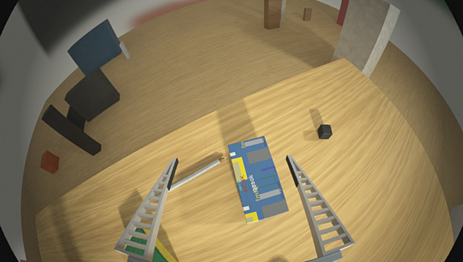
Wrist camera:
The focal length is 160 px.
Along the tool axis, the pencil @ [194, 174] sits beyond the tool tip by 7.0cm.
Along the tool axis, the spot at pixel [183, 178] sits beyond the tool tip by 7.0cm.
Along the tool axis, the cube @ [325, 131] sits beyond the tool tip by 10.5cm.
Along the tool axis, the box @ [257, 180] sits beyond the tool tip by 2.4cm.
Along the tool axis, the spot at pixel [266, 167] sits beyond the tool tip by 3.7cm.
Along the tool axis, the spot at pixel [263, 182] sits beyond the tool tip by 2.1cm.
